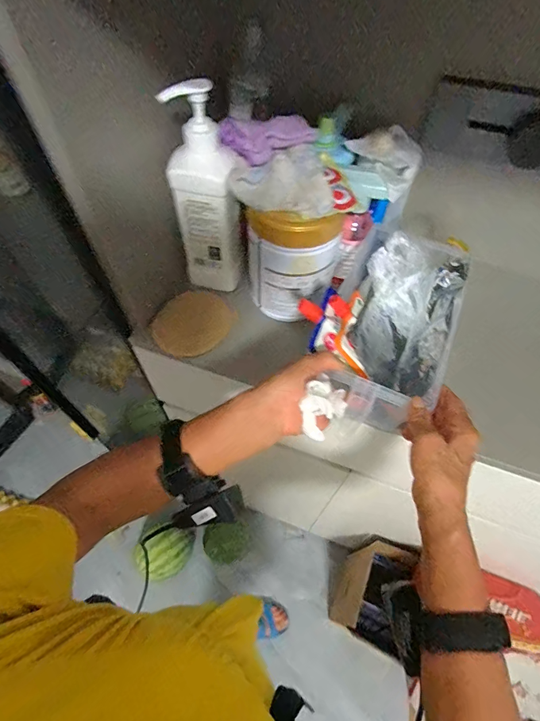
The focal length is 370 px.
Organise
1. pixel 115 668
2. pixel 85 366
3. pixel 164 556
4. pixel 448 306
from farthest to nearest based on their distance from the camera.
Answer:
pixel 164 556
pixel 85 366
pixel 448 306
pixel 115 668

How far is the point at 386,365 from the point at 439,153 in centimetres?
35.0

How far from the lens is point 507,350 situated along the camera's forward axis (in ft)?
2.409

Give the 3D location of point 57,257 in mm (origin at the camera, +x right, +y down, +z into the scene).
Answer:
(-279, -135, 490)

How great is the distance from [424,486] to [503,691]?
146 millimetres

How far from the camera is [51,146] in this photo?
0.366 metres

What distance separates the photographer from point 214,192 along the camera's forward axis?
479 mm

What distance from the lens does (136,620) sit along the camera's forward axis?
28.6cm

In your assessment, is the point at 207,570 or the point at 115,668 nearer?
the point at 115,668

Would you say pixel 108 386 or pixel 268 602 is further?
pixel 268 602

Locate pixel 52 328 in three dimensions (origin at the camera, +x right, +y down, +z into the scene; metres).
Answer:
(-0.330, -0.049, 0.566)

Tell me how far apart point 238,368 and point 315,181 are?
0.926ft

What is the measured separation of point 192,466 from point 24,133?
0.335 metres

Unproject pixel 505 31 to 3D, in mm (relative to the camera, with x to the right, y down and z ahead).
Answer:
(285, -398, 452)

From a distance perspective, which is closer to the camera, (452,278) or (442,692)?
(442,692)

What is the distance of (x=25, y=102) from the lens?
11.99 inches

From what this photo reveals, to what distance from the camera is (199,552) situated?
119.3 centimetres

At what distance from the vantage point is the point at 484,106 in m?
0.516

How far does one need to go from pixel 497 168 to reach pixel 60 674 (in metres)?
0.753

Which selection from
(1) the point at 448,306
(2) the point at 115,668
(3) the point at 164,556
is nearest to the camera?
(2) the point at 115,668

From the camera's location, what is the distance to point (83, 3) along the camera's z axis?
27.0 cm

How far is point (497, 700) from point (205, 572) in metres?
1.083

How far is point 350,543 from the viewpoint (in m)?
1.162
